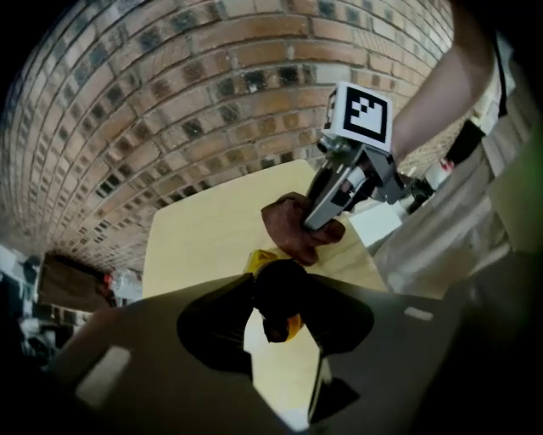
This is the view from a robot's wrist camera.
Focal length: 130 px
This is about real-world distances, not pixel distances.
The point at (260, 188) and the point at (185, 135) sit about 25.2 centimeters from each other.
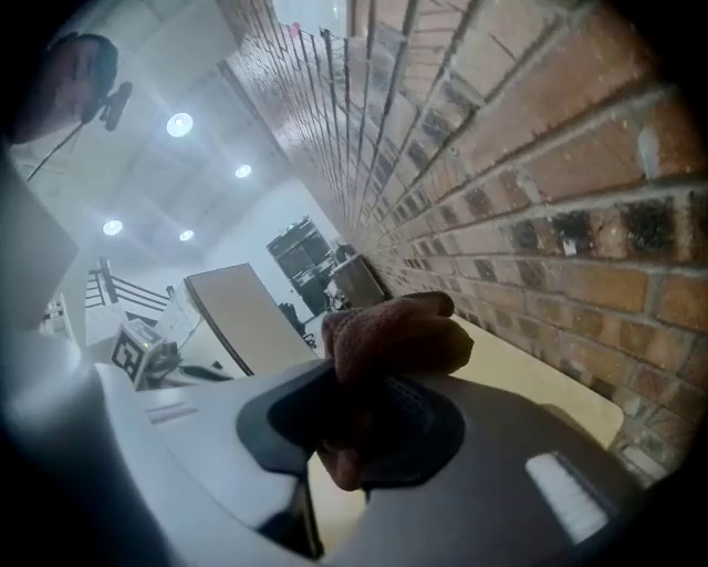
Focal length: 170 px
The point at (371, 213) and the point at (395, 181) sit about 36.4 centimeters from each other.
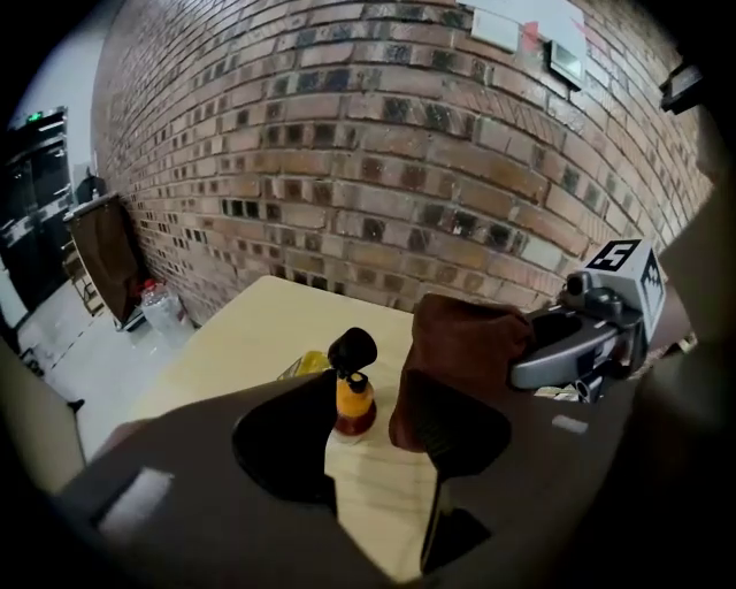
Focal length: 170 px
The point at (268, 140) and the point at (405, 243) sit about 39.2 centimeters from each other.
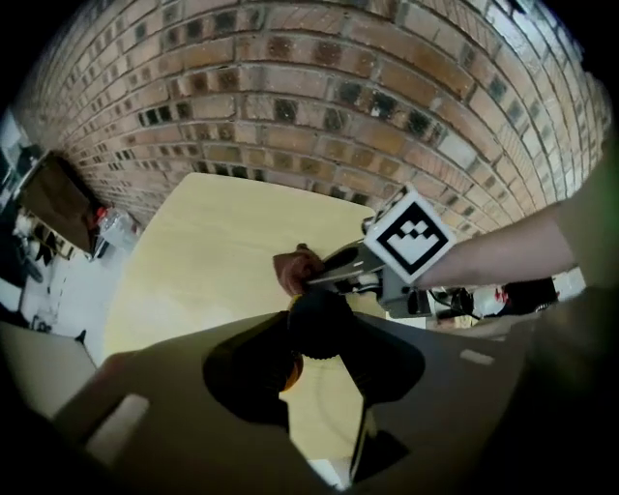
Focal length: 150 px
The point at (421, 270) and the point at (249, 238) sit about 30.3 centimeters from each other.
